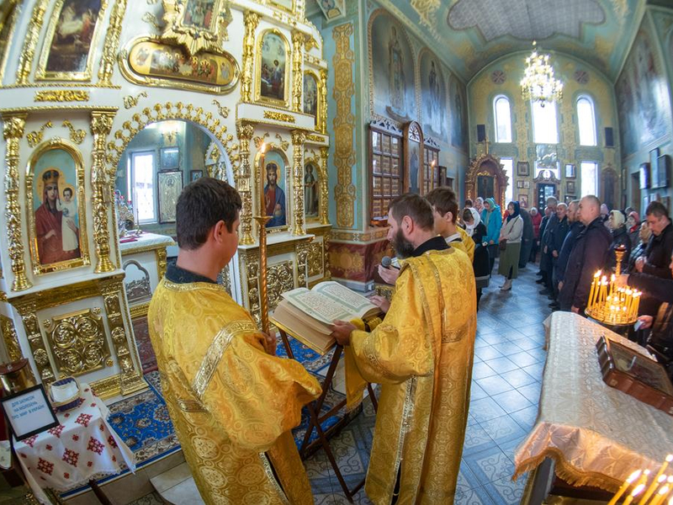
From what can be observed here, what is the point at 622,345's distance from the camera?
2051mm

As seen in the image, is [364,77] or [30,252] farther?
[364,77]

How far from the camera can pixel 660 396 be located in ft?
5.19

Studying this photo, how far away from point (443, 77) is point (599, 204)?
37.0 ft

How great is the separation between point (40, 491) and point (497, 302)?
24.1 feet

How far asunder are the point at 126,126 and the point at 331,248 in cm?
511

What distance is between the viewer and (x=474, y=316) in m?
2.17

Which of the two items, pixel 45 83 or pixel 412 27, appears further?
pixel 412 27

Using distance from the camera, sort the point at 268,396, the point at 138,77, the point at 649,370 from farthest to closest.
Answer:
the point at 138,77
the point at 649,370
the point at 268,396

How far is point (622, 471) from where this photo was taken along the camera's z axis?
136 cm

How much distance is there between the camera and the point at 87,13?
12.2ft

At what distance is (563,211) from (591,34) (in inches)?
308

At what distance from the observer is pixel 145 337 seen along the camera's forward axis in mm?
6001

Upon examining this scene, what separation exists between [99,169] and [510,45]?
1608 centimetres

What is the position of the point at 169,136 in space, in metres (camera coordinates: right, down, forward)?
(-4.69, -3.26, 10.40)

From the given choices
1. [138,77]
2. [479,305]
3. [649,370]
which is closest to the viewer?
[649,370]

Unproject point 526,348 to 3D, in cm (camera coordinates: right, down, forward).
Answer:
(270, 137, 510)

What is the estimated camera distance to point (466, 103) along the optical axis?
16.5m

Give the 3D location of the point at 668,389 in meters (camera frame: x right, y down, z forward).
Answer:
(1.53, 0.63, 1.64)

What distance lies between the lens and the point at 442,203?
3.15 metres

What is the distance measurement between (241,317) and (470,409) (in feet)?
10.2

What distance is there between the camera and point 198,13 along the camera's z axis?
4508mm
